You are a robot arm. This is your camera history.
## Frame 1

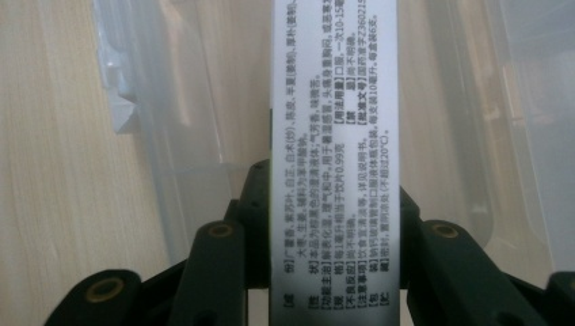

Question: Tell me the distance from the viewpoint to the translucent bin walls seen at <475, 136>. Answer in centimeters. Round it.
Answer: 21 centimeters

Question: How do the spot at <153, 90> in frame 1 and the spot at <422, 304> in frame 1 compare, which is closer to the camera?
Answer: the spot at <422, 304> in frame 1

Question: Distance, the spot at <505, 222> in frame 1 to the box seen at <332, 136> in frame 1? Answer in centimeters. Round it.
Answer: 21 centimeters

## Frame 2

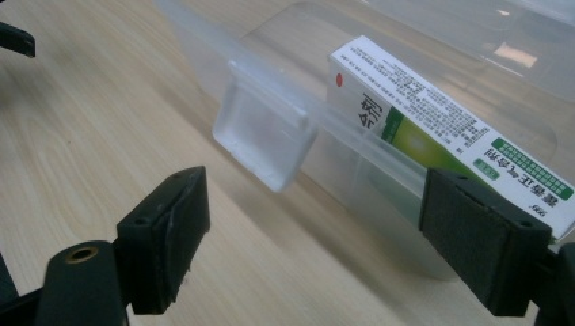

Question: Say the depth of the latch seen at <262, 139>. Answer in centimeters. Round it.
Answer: 18 centimeters

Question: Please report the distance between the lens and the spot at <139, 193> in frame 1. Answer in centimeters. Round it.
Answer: 20 centimeters

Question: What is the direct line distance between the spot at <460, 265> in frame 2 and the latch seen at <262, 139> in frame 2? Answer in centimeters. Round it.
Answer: 13 centimeters

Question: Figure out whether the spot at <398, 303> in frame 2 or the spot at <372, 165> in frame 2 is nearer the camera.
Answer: the spot at <372, 165> in frame 2

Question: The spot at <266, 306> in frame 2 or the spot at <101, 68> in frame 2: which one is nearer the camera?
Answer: the spot at <266, 306> in frame 2

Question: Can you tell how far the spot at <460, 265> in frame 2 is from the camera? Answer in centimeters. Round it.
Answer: 8 centimeters

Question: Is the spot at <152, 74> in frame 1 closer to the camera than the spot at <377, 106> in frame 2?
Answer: no

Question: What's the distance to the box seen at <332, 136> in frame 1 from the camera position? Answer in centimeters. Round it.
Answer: 7 centimeters

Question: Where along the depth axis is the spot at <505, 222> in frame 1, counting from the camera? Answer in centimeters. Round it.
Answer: 21 centimeters

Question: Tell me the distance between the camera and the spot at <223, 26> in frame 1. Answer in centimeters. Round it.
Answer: 20 centimeters

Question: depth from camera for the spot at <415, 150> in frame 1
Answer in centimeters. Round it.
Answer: 21 centimeters

